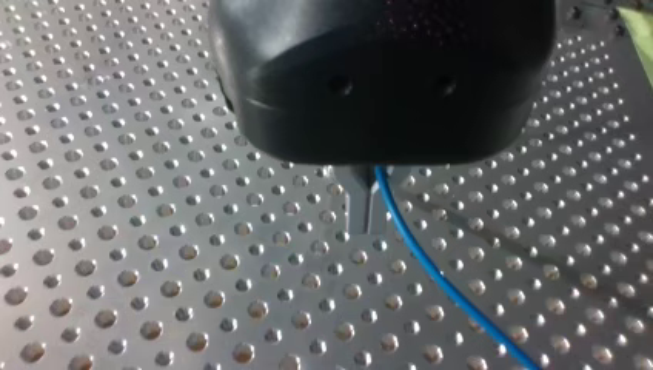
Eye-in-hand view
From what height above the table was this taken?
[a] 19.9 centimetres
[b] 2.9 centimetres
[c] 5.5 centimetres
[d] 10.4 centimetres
[a] 19.9 centimetres
